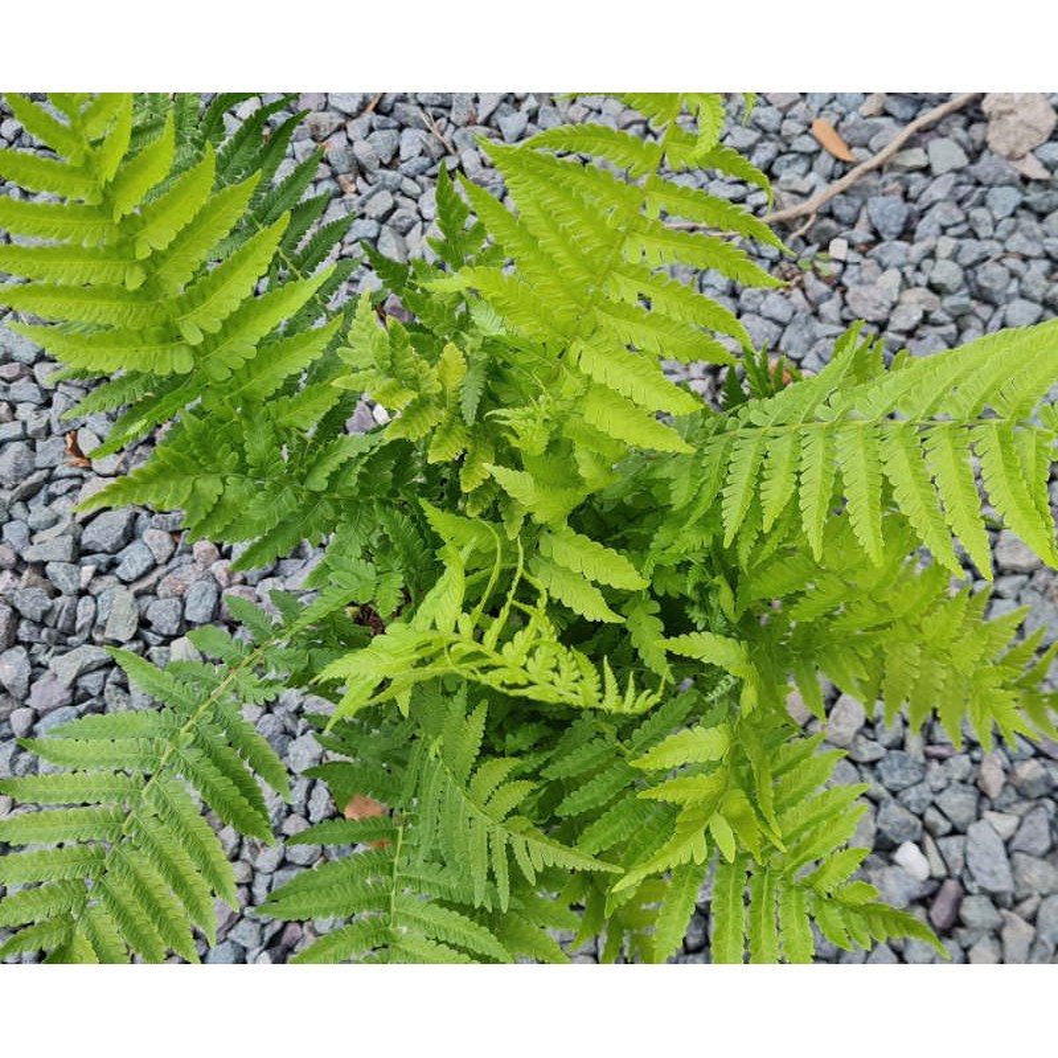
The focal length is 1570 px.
So is the dry twig further from the camera than 110 cm, would you say? True or false?
=> false
So is the light grey rock at pixel <988, 858> further from the camera than 100 cm, would you say? True or false?
=> false
So is the point at <935, 467> further from the camera than 30 cm, would you say? True or false?
=> true
